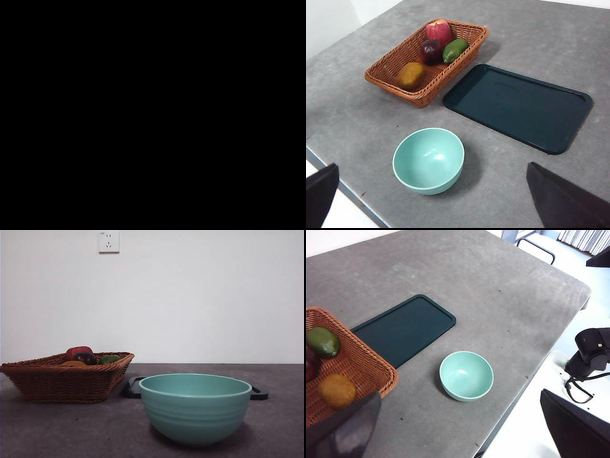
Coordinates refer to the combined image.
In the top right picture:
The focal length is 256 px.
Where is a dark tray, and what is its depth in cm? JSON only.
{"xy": [517, 107], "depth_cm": 52.0}
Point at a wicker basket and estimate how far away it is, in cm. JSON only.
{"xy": [385, 70], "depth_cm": 64.5}
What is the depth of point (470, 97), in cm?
56.9
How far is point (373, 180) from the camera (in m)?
0.474
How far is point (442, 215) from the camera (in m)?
0.403
